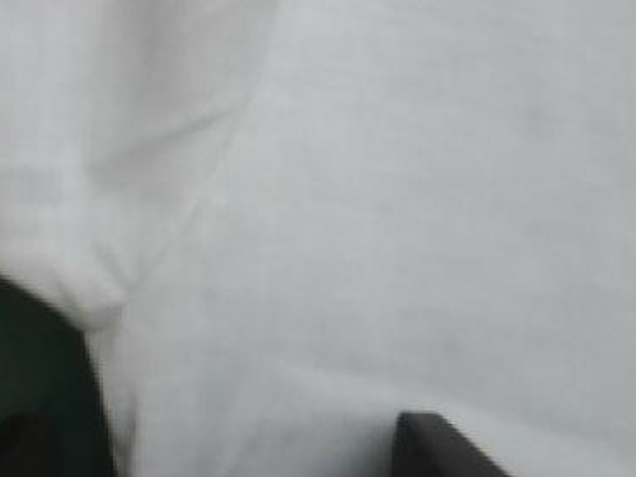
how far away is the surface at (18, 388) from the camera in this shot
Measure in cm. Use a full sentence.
From the viewpoint of this photo, the surface at (18, 388) is 12.2 centimeters away.
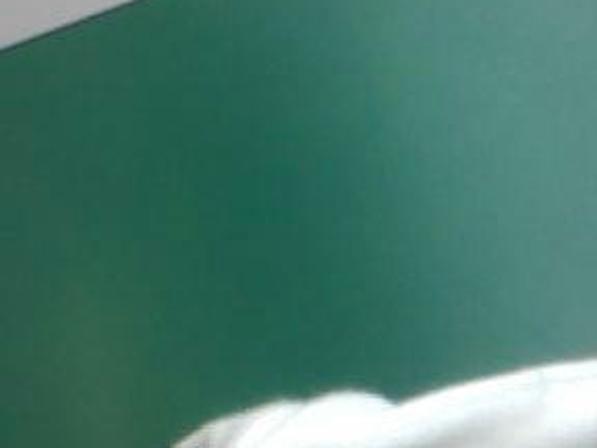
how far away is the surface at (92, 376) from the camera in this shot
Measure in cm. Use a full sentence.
From the viewpoint of this photo, the surface at (92, 376) is 42.4 centimeters away.
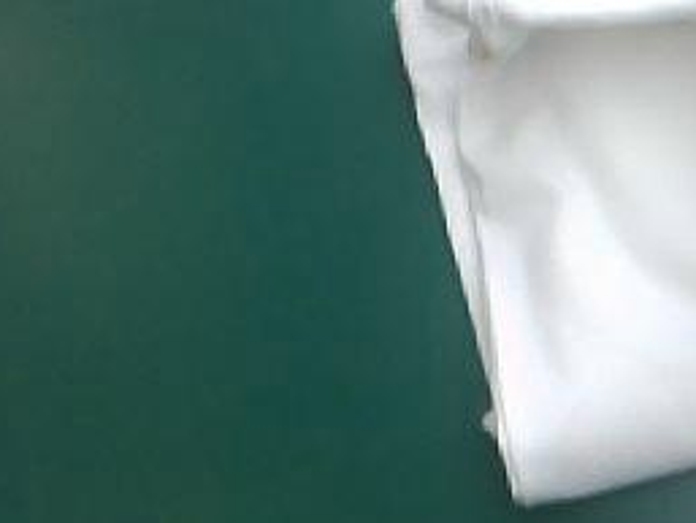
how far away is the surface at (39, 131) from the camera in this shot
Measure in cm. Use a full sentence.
From the viewpoint of this photo, the surface at (39, 131) is 41.8 centimeters away.
